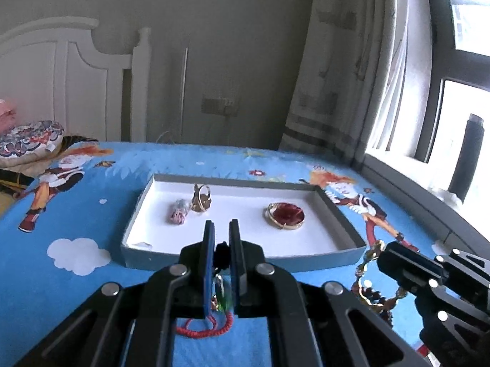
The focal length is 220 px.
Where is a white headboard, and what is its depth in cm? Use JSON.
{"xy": [44, 81], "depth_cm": 78.8}
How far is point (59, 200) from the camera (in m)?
0.291
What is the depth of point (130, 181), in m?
0.381
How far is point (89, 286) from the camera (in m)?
0.174
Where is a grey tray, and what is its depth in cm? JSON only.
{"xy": [306, 260], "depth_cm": 22.0}
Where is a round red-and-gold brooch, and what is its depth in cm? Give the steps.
Pixel: (286, 215)
Edges: (283, 229), (286, 202)
Apparent size = √((286 − 283)² + (229 − 202)²) = 27 px
True size ≈ 4.0 cm
Distance from the camera = focal length × true size / apparent size = 220 × 4.0 / 27 = 32.6 cm
